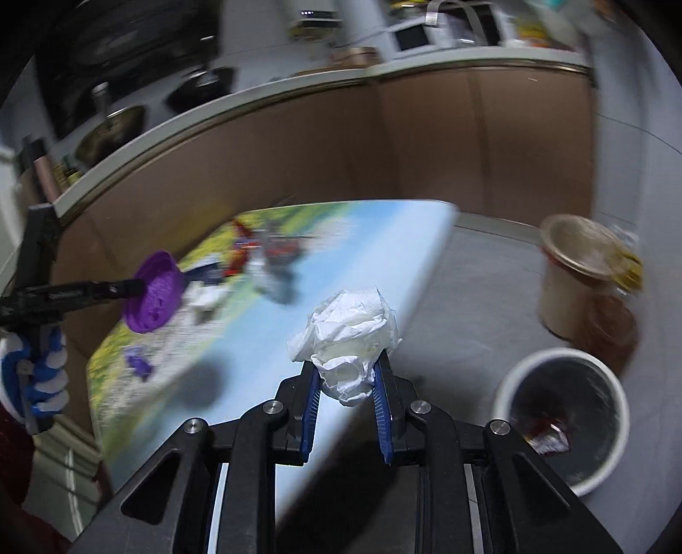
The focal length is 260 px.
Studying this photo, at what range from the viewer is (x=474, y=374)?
0.61 m

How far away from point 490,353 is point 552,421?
0.30 m

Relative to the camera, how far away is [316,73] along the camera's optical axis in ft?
2.26

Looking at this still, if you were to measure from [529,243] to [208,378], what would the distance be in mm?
1174

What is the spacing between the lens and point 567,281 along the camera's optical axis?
1.538 feet

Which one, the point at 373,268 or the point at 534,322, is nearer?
the point at 373,268

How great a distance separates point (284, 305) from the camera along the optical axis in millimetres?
305

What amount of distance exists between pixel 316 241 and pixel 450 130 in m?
0.84

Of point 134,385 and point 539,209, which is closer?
point 134,385

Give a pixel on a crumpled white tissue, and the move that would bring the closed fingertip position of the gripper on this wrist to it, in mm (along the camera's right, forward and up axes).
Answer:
[348, 336], offset (0, -19, 17)

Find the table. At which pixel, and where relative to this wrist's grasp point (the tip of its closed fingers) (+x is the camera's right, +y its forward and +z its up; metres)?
[239, 383], offset (-0.106, 0.103, -0.055)

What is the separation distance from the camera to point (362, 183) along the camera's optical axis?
1033 millimetres

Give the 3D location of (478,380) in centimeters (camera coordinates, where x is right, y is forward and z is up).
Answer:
(34.4, 59.6, -23.4)

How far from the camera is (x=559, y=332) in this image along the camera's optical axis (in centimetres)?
56.7

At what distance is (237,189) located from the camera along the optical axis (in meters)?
0.68

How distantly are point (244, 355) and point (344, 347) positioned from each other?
0.19m

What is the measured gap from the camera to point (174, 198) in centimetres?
55.7

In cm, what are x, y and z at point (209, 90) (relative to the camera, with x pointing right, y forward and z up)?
(-48.9, 64.5, 71.7)

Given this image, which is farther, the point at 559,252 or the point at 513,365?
the point at 513,365

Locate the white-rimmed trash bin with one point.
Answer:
[562,419]
